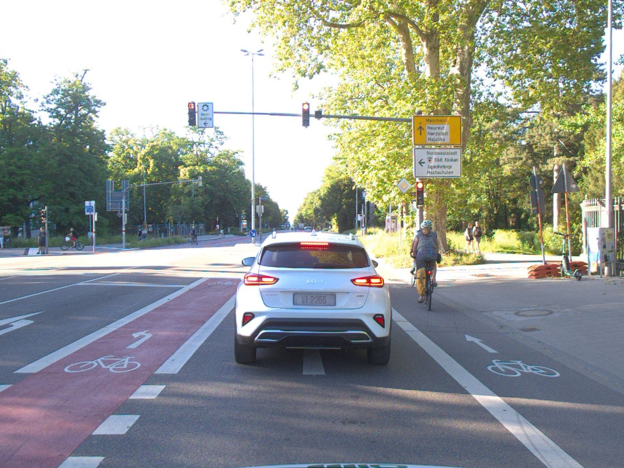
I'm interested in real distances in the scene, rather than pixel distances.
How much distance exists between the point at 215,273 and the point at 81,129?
155 ft

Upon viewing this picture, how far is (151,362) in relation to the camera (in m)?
7.33

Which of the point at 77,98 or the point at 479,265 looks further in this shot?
the point at 77,98

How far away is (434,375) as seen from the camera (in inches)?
267

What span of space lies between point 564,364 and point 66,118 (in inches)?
2467

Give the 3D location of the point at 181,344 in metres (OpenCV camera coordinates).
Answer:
(-1.73, 1.41, 8.43)

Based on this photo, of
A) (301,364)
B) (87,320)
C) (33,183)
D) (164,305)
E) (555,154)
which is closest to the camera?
(301,364)

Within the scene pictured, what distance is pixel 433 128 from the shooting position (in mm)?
22861

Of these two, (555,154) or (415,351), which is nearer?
(415,351)

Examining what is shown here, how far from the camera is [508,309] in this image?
12.2 m

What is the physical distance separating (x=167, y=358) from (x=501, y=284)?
437 inches

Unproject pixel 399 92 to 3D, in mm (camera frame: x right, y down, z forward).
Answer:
(3365, -5162, 23981)

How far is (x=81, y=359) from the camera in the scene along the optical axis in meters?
7.52

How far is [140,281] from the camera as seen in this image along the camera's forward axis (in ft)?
59.7

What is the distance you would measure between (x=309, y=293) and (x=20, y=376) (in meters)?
3.12

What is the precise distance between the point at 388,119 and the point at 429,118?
1.49 meters

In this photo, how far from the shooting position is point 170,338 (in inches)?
351

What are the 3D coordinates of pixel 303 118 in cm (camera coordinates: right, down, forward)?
(-30, -398, 2283)

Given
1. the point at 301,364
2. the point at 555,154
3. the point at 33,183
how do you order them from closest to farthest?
1. the point at 301,364
2. the point at 33,183
3. the point at 555,154

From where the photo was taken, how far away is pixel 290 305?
265 inches

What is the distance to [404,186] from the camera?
23.0 m

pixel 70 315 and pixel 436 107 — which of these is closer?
pixel 70 315

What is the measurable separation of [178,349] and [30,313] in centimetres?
480
